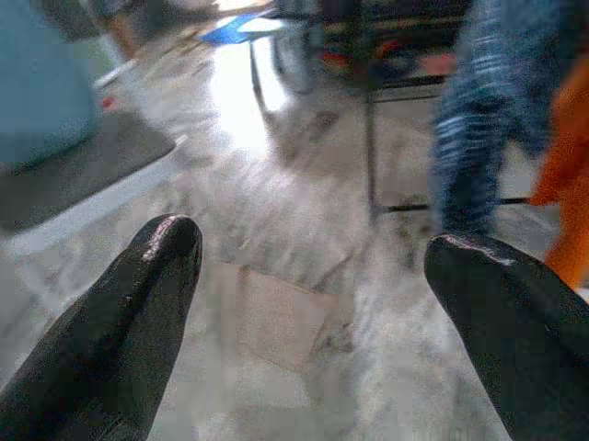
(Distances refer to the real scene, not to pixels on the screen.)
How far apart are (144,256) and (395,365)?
2.572 ft

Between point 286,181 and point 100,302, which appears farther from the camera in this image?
point 286,181

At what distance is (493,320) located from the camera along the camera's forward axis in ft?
0.25

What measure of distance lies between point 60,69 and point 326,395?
33.13 inches

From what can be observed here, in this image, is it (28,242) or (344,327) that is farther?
(344,327)

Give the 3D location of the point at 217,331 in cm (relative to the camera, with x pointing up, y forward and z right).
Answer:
(-26.1, 86.7, -18.1)

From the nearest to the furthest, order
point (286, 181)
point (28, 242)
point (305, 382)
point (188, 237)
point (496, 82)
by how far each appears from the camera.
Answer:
point (188, 237) → point (496, 82) → point (28, 242) → point (305, 382) → point (286, 181)

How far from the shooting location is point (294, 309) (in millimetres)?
882

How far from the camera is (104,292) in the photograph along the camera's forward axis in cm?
6.5

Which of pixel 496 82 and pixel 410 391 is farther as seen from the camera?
pixel 410 391

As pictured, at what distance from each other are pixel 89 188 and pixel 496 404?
2.324ft

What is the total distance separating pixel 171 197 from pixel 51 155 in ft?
1.56

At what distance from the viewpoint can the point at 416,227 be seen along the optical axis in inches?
39.87

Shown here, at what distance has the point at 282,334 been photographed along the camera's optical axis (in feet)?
2.75

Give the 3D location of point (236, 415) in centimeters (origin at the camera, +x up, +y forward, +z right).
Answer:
(-39.2, 73.7, -11.6)

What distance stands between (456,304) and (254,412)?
2.466 feet

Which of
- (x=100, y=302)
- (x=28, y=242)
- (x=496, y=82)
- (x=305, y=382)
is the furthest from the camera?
(x=305, y=382)

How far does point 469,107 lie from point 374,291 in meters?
0.60

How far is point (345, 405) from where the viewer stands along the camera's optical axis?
2.365 ft

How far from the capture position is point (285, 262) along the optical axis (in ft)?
3.22

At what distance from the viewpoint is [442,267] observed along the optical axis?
3.80 inches

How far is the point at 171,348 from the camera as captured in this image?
8.3 centimetres

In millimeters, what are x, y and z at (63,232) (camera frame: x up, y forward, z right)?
(-23, 623, -391)
